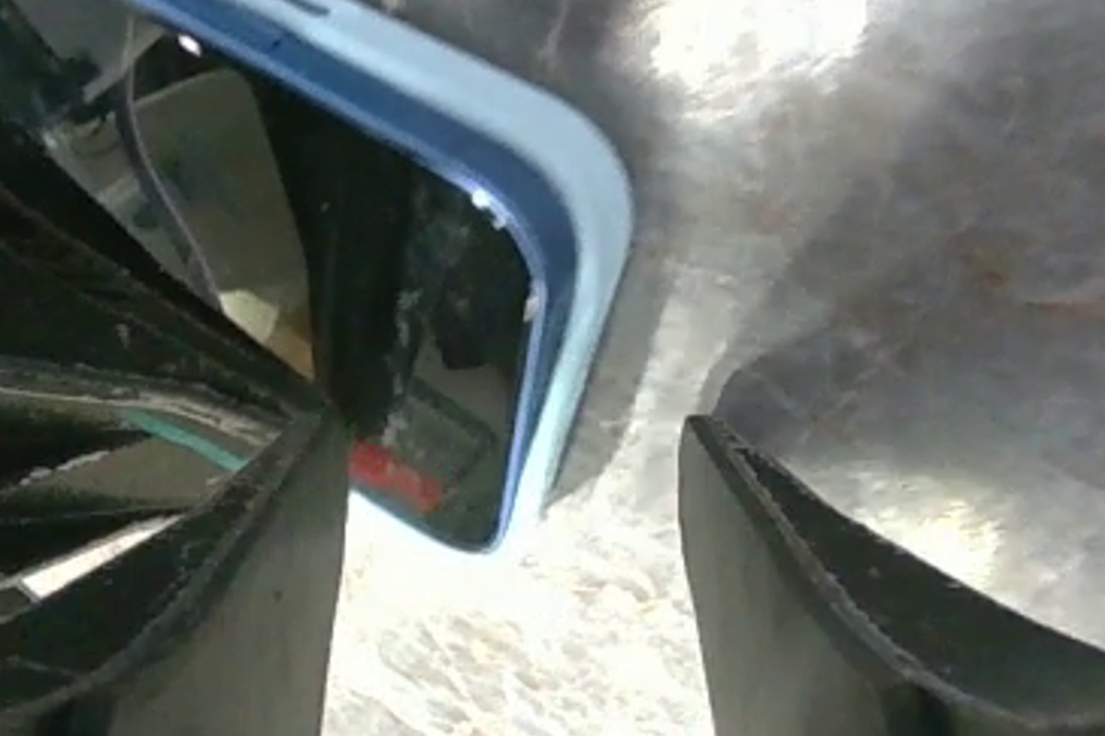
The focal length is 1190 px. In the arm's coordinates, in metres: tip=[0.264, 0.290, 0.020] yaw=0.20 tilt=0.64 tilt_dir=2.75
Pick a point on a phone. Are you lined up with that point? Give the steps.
Phone: pixel (407, 216)
Going straight down, the gripper lands at: (523, 439)
Offset right in the image ~ -0.015 m
Offset up in the image ~ 0.028 m
Image right, in the arm's axes = (cos(yaw), sin(yaw)) = (cos(0.20), sin(0.20)) = (0.980, 0.199)
Image up, in the arm's axes = (-sin(yaw), cos(yaw)) = (-0.199, 0.980)
Move = offset right * image right + offset up * image up = -0.015 * (0.980, 0.199) + 0.028 * (-0.199, 0.980) = (-0.020, 0.024) m
Goal = tip + move = (0.264, 0.290) + (-0.020, 0.024) = (0.244, 0.314) m
Length of the move = sqrt((-0.020)**2 + 0.024**2) = 0.031 m
Lined up (within 0.02 m)? 0.031 >= 0.02, so no
